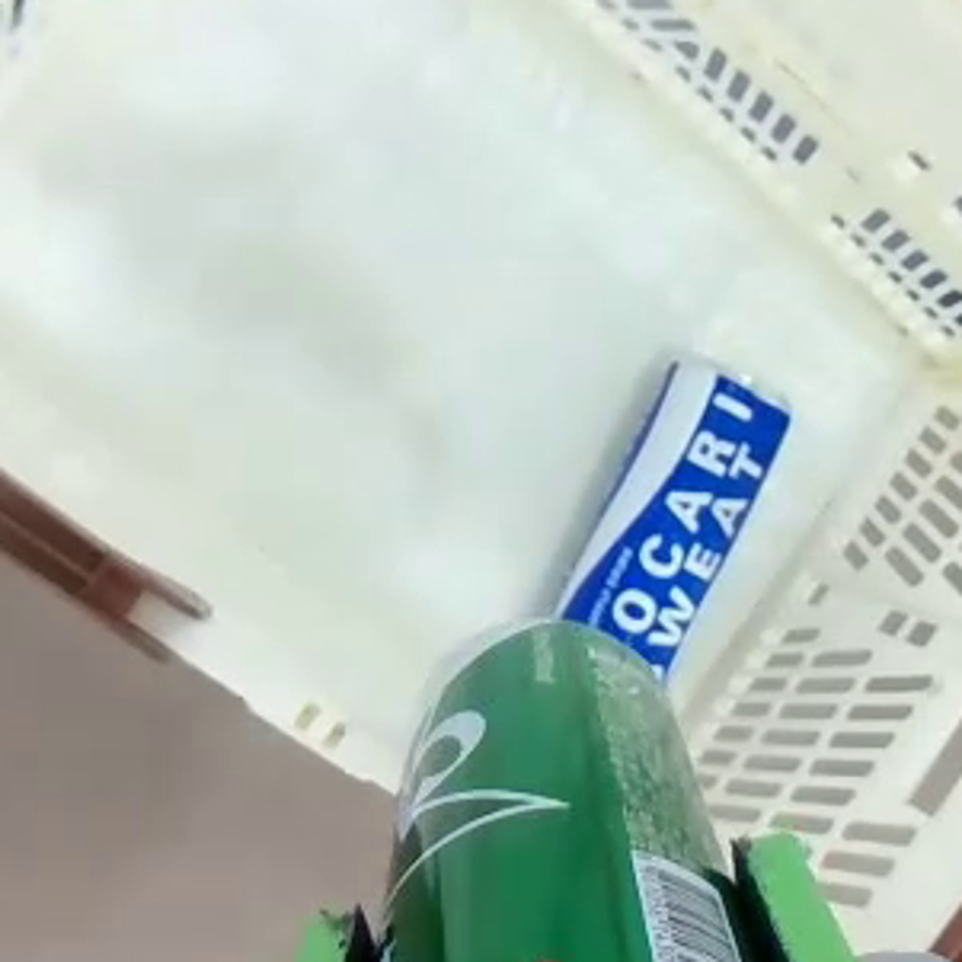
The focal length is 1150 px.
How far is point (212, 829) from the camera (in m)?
0.440
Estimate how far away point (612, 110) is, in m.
0.416
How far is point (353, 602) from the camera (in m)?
0.430
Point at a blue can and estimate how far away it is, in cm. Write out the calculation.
Position in the image: (675, 522)
Edge pixels: (617, 488), (738, 546)
Size in pixels = √((738 - 617)² + (546 - 488)²) = 134 px
Physical size ≈ 5.2 cm
Depth = focal length × physical size / size in pixels = 1150 × 5.2 / 134 = 44.6 cm
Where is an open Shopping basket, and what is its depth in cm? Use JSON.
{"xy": [279, 257], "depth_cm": 39.7}
